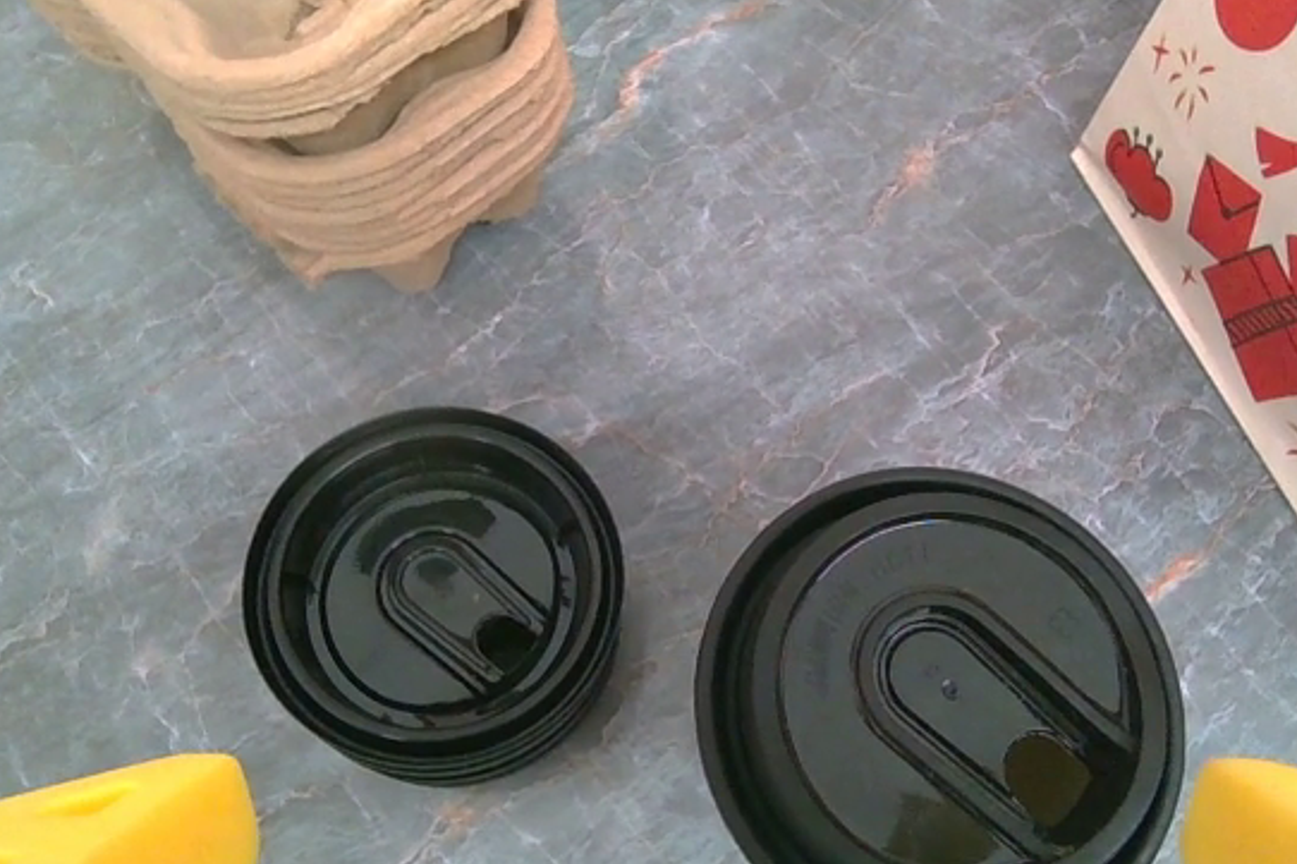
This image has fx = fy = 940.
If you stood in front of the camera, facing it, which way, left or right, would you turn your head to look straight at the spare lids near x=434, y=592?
right

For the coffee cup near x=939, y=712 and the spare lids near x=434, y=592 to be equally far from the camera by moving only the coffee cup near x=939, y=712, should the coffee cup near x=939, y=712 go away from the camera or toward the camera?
away from the camera

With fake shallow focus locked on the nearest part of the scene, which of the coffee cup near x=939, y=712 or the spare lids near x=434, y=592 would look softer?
the spare lids

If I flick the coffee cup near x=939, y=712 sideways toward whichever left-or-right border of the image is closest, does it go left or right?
right

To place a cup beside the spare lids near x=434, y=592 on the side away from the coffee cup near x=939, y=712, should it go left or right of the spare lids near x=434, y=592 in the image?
left

